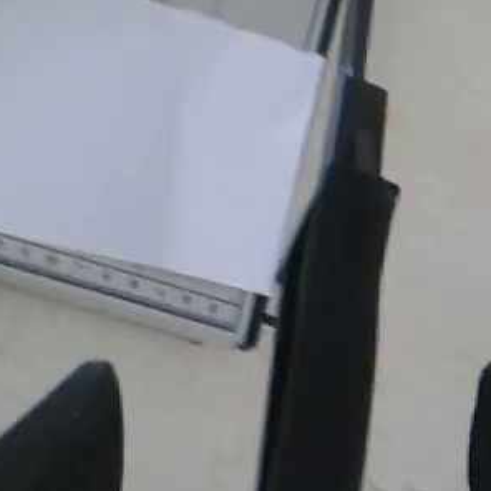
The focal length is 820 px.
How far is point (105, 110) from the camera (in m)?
0.318
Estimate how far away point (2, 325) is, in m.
0.328
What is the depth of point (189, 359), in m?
0.338
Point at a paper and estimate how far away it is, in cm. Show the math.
Location: (130, 128)
Opposite edges: (94, 255), (162, 5)
Span in the image = sqrt((162 - 94)^2 + (255 - 5)^2) = 259 px
Real span: about 10.5 cm
Depth = focal length * real span / span in the image = 820 * 10.5 / 259 = 33.2 cm
